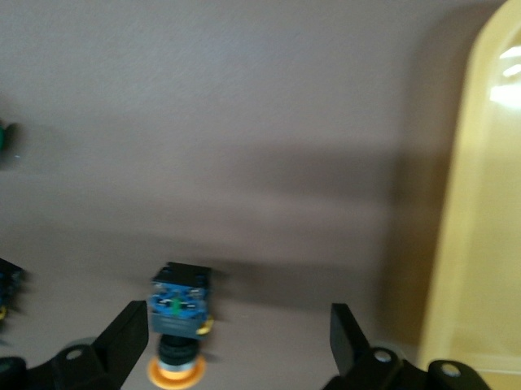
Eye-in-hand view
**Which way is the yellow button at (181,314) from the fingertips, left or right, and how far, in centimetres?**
Left: 4.1 cm.

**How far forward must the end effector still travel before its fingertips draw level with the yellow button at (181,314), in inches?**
1.3 in.

